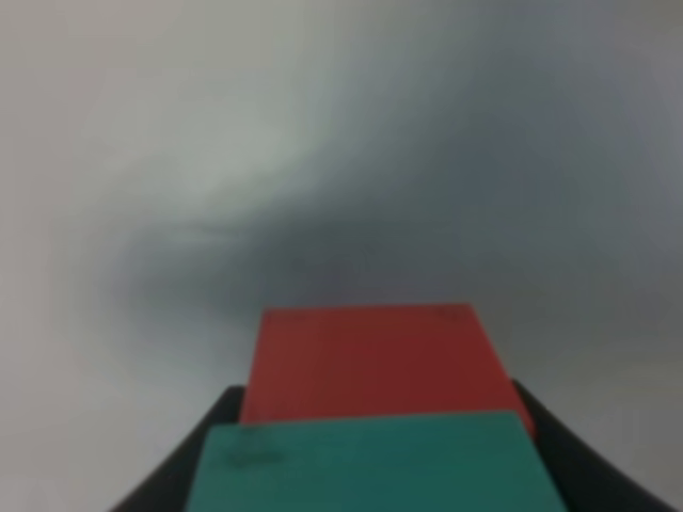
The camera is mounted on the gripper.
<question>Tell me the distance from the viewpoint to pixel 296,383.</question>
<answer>approximately 10.4 centimetres</answer>
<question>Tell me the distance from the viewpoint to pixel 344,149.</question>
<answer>approximately 14.5 centimetres</answer>
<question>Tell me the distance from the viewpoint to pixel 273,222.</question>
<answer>approximately 14.9 centimetres</answer>
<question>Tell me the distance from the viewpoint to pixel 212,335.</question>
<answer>approximately 15.5 centimetres</answer>
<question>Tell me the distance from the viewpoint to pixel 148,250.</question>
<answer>approximately 15.1 centimetres</answer>
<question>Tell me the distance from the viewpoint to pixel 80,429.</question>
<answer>approximately 16.1 centimetres</answer>
